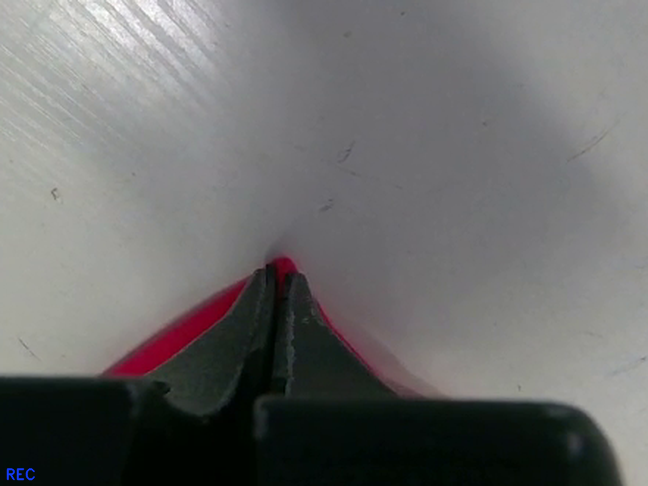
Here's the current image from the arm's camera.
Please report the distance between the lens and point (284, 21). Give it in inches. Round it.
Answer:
5 in
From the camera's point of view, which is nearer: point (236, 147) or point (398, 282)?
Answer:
point (236, 147)
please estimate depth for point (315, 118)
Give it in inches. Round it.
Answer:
5 in
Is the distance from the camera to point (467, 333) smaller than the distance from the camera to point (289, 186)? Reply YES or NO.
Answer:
NO
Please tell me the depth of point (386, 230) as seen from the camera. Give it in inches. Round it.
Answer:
6 in
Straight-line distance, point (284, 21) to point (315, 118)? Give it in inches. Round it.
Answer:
1 in
